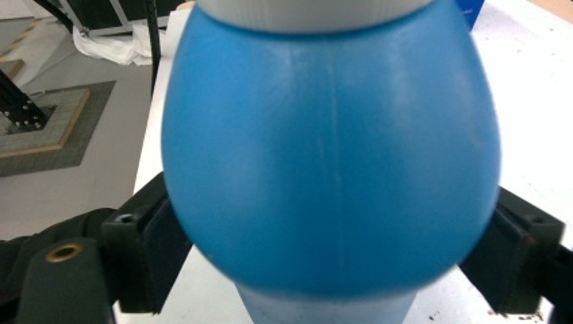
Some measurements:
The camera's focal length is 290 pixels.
Question: closest to cam between the spot at (560, 197) and the spot at (534, 269)?
Options: the spot at (560, 197) | the spot at (534, 269)
Answer: the spot at (534, 269)

Question: Q: distance between the spot at (523, 37) and the spot at (484, 259)?
Options: 39.3 centimeters | 58.7 centimeters
Answer: 39.3 centimeters

Question: What's the spatial distance between the spot at (468, 282) and the spot at (560, 197)?
Options: 10.1 centimeters | 15.9 centimeters
Answer: 10.1 centimeters

Question: Tell me how far into the scene the spot at (35, 199) sits, measured from the camera.
Options: 51.4 centimeters | 110.2 centimeters
Answer: 110.2 centimeters

Question: State how much farther from the camera the spot at (523, 37) is than the spot at (510, 286).
Options: 27.7 centimeters | 60.5 centimeters | 5.8 centimeters | 12.7 centimeters
Answer: 27.7 centimeters

